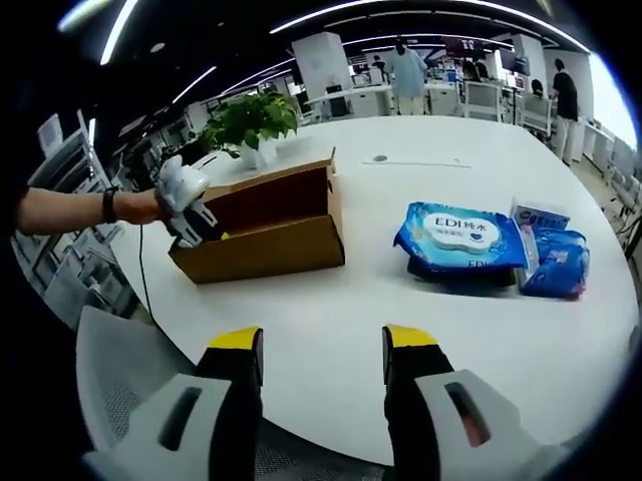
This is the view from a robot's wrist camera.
true distance the point at [289, 61] to the point at [169, 195]	6166 mm
the point at [289, 61] depth (from camera)	4199 mm
the point at [469, 310] observed depth	193 mm
